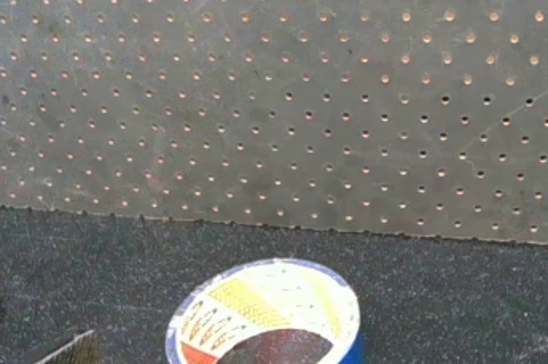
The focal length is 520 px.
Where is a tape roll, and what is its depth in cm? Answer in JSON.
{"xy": [262, 337], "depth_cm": 30.3}
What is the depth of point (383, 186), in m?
0.37
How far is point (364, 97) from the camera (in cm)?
34.1
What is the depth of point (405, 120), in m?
0.34
